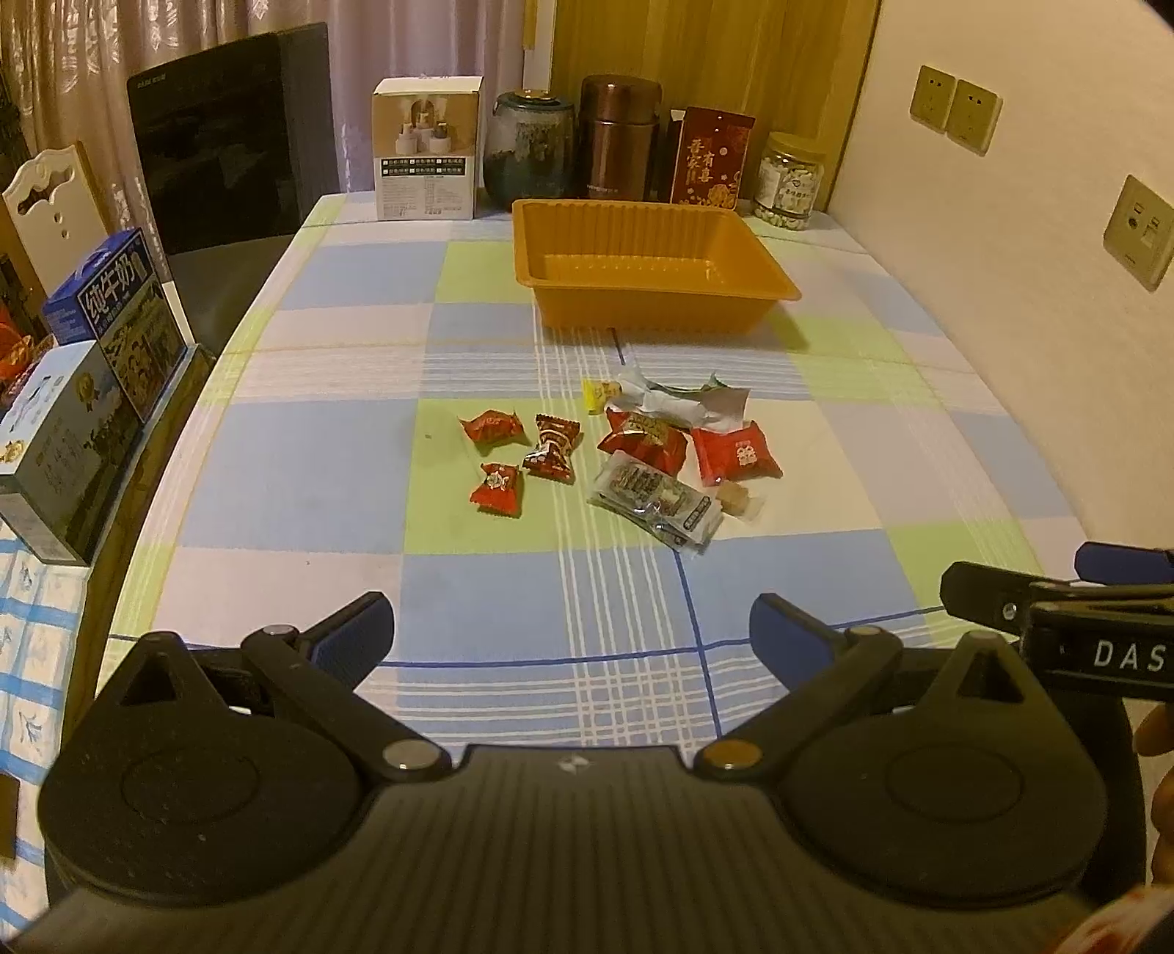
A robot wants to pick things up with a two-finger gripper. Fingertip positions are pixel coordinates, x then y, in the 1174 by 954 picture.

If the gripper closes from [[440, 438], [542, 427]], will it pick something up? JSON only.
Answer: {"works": false, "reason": "blocked"}

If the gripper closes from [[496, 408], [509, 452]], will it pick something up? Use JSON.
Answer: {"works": true}

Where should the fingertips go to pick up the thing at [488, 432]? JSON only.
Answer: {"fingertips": [[481, 407], [510, 456]]}

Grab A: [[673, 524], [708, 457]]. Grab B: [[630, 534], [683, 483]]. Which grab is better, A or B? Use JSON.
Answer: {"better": "B", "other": "too_narrow"}

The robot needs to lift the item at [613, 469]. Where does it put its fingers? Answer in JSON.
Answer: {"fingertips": [[652, 553], [690, 480]]}

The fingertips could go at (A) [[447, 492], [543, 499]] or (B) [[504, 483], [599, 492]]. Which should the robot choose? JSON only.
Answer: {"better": "A", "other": "finger_hits_object"}

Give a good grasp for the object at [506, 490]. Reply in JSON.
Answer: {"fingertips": [[464, 485], [534, 498]]}

